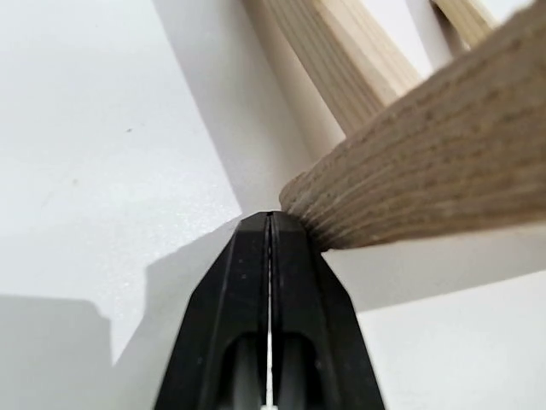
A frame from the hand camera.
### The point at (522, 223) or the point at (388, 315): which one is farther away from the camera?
the point at (388, 315)

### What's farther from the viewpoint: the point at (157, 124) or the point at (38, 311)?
the point at (157, 124)

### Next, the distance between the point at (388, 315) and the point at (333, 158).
8.3 cm

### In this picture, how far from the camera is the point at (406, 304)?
11.9 cm

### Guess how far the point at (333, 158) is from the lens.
6.7 cm

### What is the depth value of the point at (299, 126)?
13.2 cm

